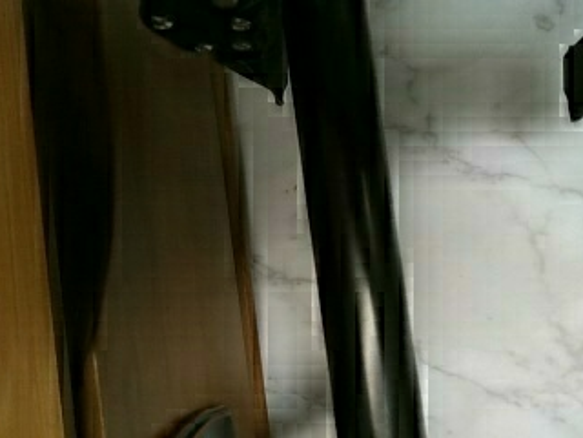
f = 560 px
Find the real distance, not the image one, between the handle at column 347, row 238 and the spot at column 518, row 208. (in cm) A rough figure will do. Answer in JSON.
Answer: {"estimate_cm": 10}
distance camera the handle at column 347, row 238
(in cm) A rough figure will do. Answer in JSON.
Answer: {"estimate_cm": 13}
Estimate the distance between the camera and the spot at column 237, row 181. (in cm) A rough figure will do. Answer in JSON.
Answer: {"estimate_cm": 22}
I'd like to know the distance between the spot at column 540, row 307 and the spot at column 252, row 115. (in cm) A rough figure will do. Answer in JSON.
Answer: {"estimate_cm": 13}
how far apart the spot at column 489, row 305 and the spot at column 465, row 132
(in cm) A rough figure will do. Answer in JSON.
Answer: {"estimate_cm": 6}
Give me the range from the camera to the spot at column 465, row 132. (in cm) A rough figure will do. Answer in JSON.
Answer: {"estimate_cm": 21}
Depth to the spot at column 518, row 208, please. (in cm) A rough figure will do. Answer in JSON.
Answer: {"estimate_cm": 20}
